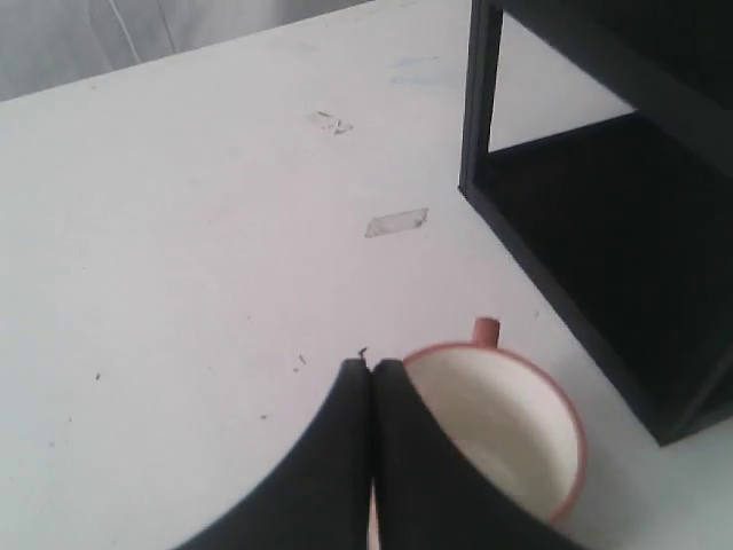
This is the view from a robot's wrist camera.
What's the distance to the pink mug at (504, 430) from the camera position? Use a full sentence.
The depth of the pink mug at (504, 430) is 25.6 cm.

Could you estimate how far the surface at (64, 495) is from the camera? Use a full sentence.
The estimated depth of the surface at (64, 495) from the camera is 29.2 cm.

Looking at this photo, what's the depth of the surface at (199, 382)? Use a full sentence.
The camera sees the surface at (199, 382) at a depth of 33.6 cm.

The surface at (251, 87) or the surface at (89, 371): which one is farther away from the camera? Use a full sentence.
When the surface at (251, 87) and the surface at (89, 371) are compared by camera distance, the farther is the surface at (251, 87).

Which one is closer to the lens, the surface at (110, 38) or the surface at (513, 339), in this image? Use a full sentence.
Comparing the surface at (110, 38) and the surface at (513, 339), the smaller distance from the camera belongs to the surface at (513, 339).

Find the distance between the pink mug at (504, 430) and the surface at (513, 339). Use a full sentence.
Between the pink mug at (504, 430) and the surface at (513, 339), the distance is 9.2 cm.

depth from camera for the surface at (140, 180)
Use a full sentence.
The photo places the surface at (140, 180) at a depth of 49.6 cm.

